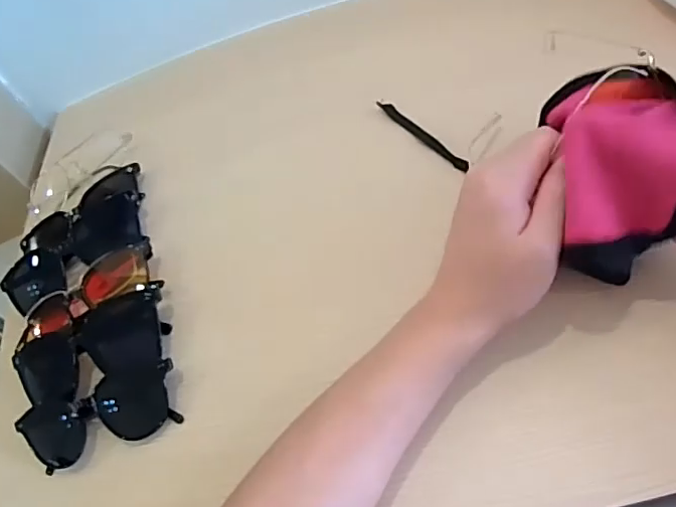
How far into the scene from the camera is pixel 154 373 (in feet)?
1.330

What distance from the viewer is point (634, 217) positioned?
0.285 metres

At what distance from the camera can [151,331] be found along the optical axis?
0.421 m

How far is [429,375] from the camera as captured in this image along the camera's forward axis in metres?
0.318

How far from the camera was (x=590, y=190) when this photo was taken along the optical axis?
0.287 metres

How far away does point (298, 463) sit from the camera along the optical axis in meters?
0.303

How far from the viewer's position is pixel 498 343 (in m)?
0.348

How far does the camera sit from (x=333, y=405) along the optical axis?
318mm
